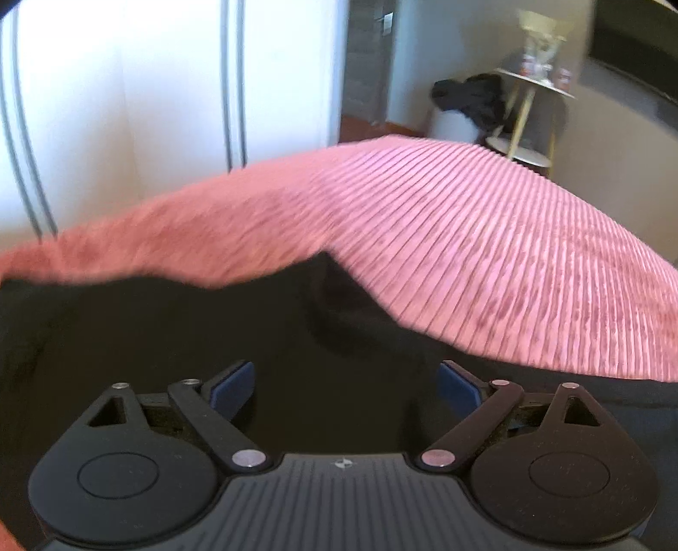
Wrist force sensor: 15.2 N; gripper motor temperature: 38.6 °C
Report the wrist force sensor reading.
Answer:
15.2 N
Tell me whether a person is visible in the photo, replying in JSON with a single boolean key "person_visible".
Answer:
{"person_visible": false}
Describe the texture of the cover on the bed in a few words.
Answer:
Ribbed, with raised parallel stripes
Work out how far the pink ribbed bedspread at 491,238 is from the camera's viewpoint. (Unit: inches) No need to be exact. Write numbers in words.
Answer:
fourteen inches
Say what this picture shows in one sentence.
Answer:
A robot gripper is held over a dark cloth lying on a pink bed, with white panels on the left and a small side table in the background.
